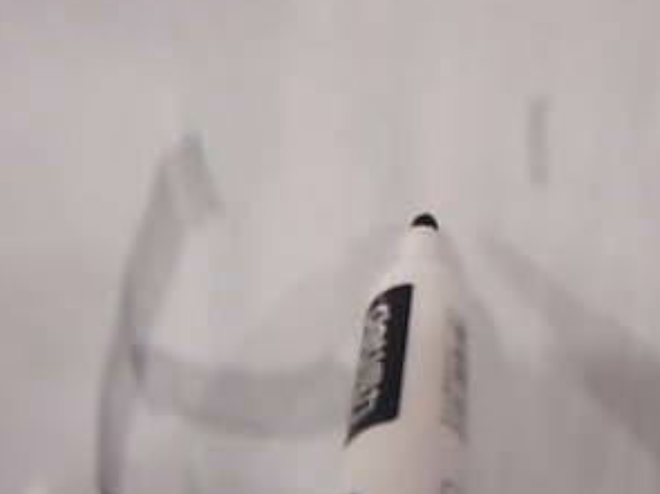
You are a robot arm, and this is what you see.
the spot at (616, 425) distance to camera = 18.3 centimetres
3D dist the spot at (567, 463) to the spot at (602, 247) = 4.4 centimetres
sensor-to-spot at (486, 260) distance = 18.2 centimetres
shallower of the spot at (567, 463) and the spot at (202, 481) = the spot at (567, 463)
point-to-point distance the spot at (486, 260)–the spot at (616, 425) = 3.9 centimetres
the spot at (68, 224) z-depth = 21.1 centimetres
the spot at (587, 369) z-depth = 18.2 centimetres
